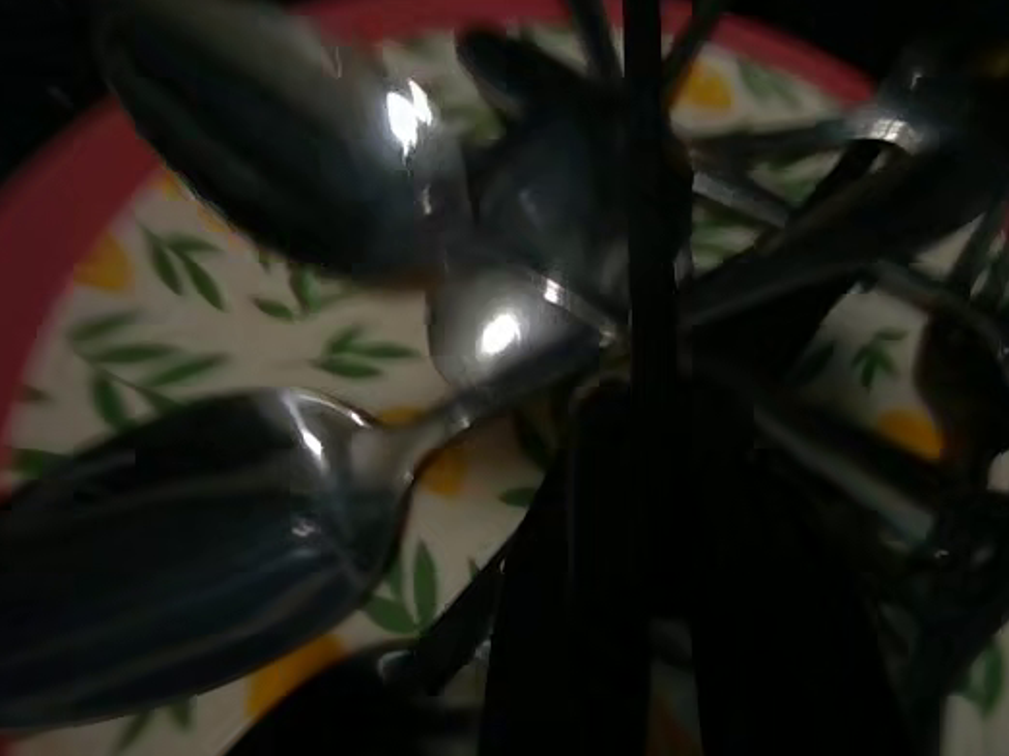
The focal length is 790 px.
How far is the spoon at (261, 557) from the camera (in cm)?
11.5
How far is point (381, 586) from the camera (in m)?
0.112
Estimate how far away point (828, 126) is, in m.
0.162
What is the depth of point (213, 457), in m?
0.113
